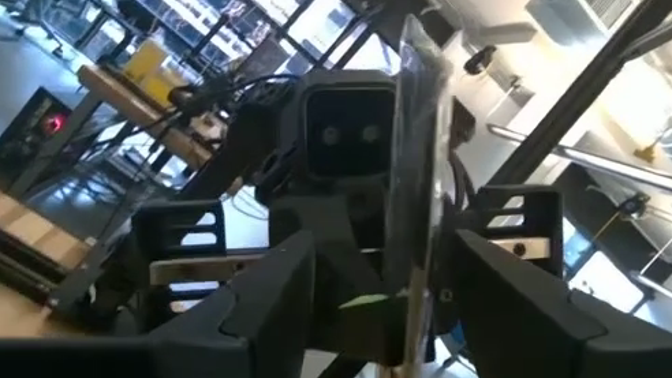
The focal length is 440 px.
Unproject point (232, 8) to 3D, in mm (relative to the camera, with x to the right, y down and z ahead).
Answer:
(-959, -1683, 4076)

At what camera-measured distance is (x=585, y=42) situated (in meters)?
2.82

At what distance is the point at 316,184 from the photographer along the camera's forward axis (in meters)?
0.21

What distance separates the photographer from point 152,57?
6.254ft

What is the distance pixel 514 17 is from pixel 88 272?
4.10 m

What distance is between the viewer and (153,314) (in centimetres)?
18.4

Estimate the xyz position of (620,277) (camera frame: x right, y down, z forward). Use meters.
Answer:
(3.225, 1.004, 4.911)

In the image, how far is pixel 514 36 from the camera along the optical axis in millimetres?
3936

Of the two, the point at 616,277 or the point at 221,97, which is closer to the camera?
the point at 221,97

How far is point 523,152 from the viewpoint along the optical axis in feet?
2.22

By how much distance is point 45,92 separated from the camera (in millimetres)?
2210

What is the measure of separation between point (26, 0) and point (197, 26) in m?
1.34

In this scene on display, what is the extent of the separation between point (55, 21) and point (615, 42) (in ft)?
14.16

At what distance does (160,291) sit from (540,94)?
15.828ft

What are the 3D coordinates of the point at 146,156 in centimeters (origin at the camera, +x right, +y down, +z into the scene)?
(-123.0, -21.6, 290.7)

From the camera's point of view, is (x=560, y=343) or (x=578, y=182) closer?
(x=560, y=343)

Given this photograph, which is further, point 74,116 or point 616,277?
point 616,277

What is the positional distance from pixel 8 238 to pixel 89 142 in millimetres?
1998

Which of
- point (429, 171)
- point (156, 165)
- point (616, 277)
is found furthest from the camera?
point (616, 277)

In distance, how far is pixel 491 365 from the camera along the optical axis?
84 millimetres

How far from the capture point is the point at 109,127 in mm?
2703

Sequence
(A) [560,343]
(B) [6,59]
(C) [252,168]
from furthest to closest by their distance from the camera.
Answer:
(B) [6,59] > (C) [252,168] > (A) [560,343]

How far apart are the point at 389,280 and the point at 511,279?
0.150 feet
